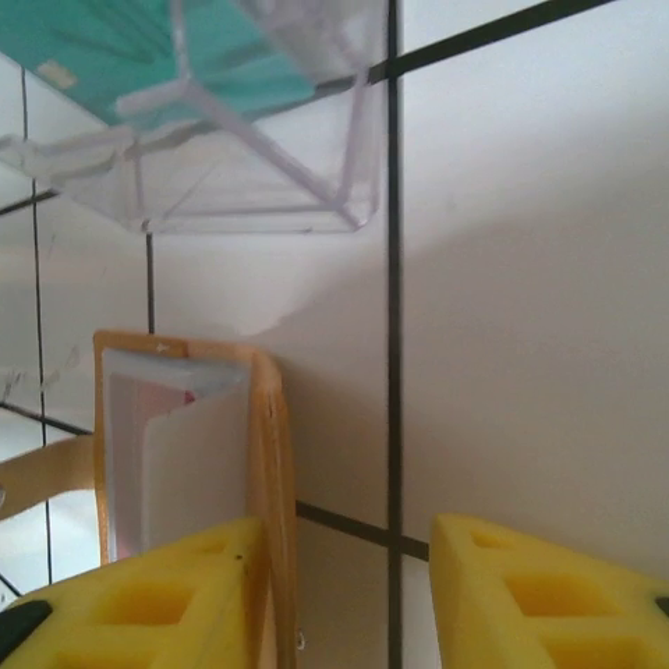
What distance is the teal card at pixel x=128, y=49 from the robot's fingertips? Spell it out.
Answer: One hundred seventeen millimetres.
